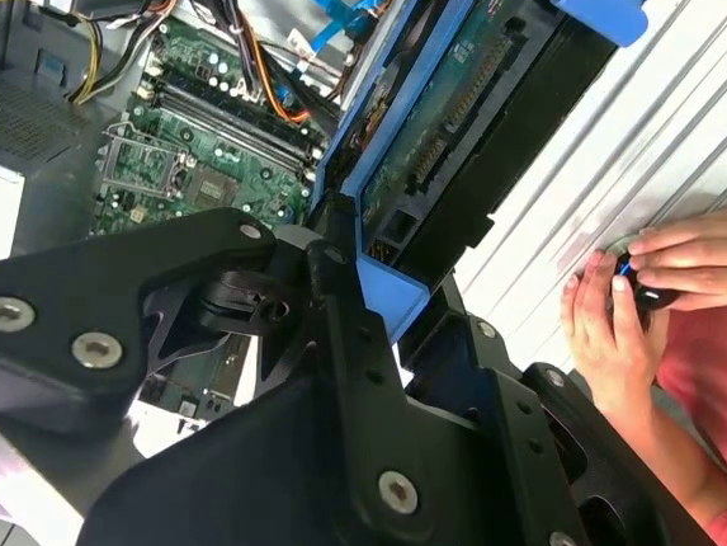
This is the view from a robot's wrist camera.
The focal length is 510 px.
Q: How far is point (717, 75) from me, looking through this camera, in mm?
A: 429 millimetres.
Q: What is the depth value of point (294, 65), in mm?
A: That's 363 millimetres.
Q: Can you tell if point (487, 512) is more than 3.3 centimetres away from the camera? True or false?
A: true
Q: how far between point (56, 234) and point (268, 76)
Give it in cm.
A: I get 22.0 centimetres.
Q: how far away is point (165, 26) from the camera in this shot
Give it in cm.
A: I'd estimate 38.3 centimetres.
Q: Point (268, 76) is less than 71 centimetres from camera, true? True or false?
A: true
